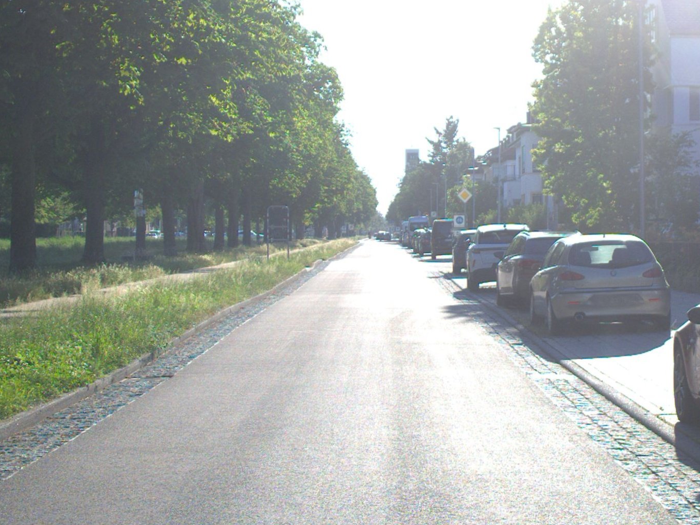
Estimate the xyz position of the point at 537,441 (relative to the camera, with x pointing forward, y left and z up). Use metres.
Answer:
(12.64, -1.34, -1.28)

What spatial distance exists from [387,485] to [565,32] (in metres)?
47.4

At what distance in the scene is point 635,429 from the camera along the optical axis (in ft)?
44.6

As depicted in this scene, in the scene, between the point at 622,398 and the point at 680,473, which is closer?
the point at 680,473

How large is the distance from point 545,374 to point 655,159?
3413 centimetres

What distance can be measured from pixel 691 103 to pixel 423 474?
4731 centimetres

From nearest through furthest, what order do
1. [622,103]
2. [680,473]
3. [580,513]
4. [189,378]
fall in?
[580,513], [680,473], [189,378], [622,103]

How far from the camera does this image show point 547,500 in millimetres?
9947

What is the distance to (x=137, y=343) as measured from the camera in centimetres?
2059

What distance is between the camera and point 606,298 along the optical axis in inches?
958

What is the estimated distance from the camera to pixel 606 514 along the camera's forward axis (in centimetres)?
950

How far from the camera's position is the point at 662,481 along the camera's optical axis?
10.8 m

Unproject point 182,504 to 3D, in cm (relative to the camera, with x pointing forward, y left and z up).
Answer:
(984, 93, -134)

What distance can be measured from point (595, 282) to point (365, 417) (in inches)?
423

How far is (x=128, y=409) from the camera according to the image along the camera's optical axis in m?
15.5

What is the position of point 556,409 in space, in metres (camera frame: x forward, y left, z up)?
(15.14, -1.77, -1.26)

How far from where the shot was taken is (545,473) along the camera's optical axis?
1099cm

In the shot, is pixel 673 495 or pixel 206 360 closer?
pixel 673 495

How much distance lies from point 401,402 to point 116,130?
3815 centimetres

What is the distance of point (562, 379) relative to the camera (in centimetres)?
1814

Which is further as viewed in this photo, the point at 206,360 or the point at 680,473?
the point at 206,360

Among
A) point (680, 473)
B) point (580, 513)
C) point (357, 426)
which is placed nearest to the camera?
point (580, 513)

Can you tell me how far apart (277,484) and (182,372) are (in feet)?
30.3
